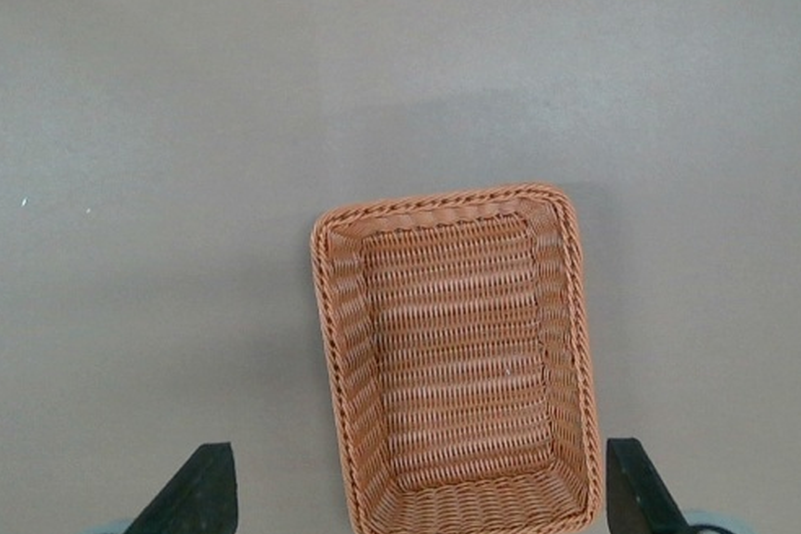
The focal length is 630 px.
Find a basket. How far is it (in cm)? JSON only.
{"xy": [453, 310], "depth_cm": 64.2}
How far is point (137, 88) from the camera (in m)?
0.63
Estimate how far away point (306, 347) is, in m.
0.65
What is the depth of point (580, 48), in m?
0.62
